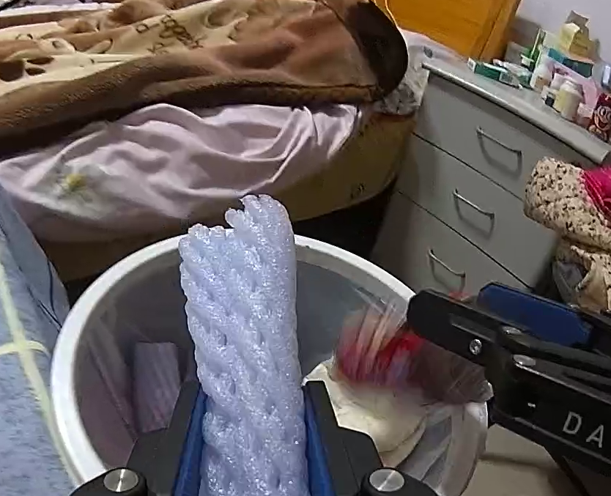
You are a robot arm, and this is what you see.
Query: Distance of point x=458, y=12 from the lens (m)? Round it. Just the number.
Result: 1.07
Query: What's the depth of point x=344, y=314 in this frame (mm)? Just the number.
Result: 332
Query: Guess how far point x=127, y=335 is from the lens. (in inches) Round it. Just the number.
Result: 11
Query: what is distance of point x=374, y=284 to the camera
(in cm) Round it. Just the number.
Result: 32
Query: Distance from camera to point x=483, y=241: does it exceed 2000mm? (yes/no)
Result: No
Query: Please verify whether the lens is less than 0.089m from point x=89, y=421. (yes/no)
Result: No
